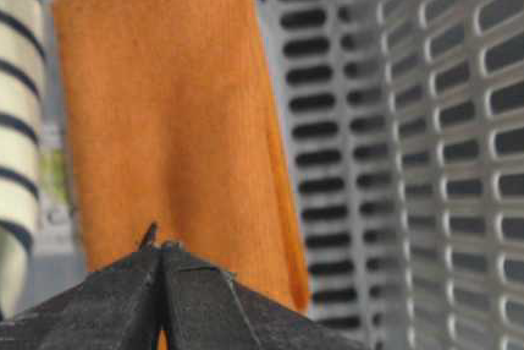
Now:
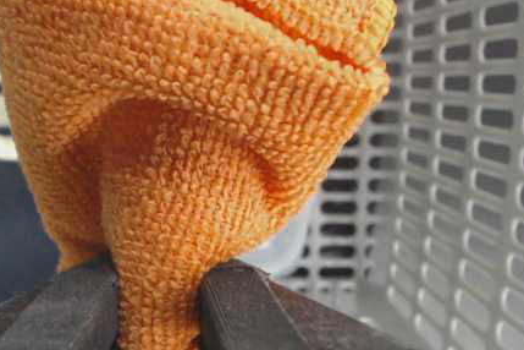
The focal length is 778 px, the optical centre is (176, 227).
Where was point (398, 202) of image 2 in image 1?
[405, 219]
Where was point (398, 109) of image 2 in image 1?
[385, 106]
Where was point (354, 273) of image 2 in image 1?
[364, 323]
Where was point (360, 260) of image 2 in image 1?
[369, 304]
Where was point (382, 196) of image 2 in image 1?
[384, 219]
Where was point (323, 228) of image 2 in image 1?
[316, 270]
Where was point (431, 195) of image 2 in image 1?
[445, 190]
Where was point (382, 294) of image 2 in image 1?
[404, 342]
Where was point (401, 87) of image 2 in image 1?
[384, 78]
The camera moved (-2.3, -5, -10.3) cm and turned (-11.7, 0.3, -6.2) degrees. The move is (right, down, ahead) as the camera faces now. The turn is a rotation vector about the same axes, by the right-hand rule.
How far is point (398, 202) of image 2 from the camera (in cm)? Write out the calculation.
Match in image 1: (405, 219)
Lens distortion: small
With the camera's turn undone = (405, 219) rotated by (11.7, -0.3, 6.2) degrees = (413, 83)
Shift in y = 83 - 202 = -119 px
Pixels from centre = 83 - 227 = -144 px
Depth = (focal length * move down - pixels from centre * move ahead) / shift = (778 * (-5) - (-144) * (-10.3)) / (-119) = (-3890 - 1483.2) / (-119) = -5373.2 / (-119) = 45.2 cm
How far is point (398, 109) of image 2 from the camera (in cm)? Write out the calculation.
Match in image 1: (385, 106)
Lens distortion: small
With the camera's turn undone = (385, 106) rotated by (11.7, -0.3, 6.2) degrees = (413, -39)
Shift in y = -39 - 109 = -148 px
Pixels from centre = -39 - 227 = -266 px
Depth = (focal length * move down - pixels from centre * move ahead) / shift = (778 * (-5) - (-266) * (-10.3)) / (-148) = (-3890 - 2739.8) / (-148) = -6629.8 / (-148) = 44.8 cm
